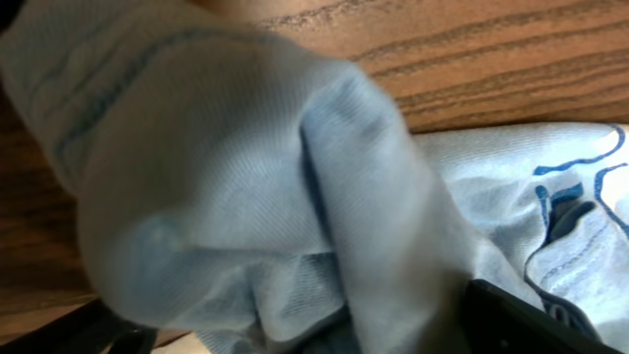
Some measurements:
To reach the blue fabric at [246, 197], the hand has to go left.
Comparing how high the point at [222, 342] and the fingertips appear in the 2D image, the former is lower.
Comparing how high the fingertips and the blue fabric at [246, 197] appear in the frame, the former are lower.
